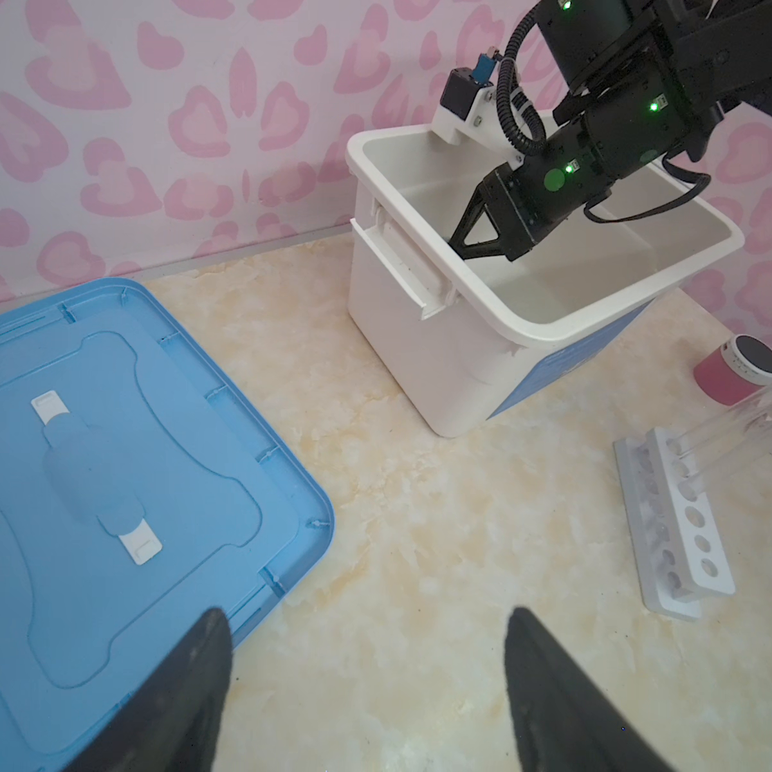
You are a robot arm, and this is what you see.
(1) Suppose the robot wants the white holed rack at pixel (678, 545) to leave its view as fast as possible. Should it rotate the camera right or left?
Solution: left
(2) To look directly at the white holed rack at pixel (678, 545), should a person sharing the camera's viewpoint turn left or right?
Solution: right
